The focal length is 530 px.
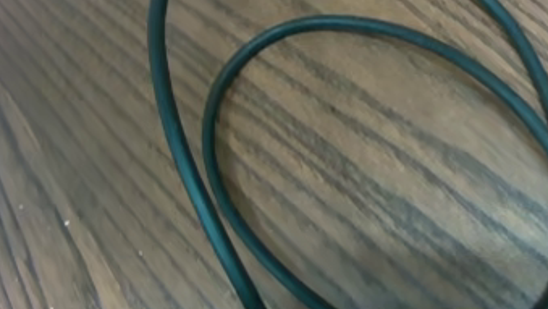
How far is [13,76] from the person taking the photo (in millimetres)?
208

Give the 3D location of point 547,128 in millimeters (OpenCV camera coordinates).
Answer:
(74, -7, 134)

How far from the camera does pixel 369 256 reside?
138 millimetres

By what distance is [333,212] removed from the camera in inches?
5.78

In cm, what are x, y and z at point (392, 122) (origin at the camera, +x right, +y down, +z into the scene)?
(3.5, -0.9, 15.2)

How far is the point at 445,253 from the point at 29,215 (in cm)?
13.2

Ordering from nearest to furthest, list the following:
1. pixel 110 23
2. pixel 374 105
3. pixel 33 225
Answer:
pixel 374 105
pixel 33 225
pixel 110 23

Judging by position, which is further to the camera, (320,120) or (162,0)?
(162,0)

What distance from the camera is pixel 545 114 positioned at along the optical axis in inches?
5.40

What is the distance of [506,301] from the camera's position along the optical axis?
0.12m

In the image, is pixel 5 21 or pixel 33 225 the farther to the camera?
pixel 5 21

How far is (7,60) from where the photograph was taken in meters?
0.21

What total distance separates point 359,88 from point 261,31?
4.2 cm

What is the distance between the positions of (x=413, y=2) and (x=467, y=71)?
0.115 feet

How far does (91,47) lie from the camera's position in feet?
0.66

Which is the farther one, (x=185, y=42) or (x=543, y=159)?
(x=185, y=42)

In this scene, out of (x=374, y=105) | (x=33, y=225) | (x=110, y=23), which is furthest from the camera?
(x=110, y=23)

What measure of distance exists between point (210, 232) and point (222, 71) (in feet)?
0.19

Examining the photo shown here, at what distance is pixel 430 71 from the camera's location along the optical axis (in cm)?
15.4

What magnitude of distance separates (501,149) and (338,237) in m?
0.05

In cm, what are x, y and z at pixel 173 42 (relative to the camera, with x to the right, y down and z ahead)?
(-3.4, -3.8, 19.0)

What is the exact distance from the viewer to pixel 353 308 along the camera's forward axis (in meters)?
0.13
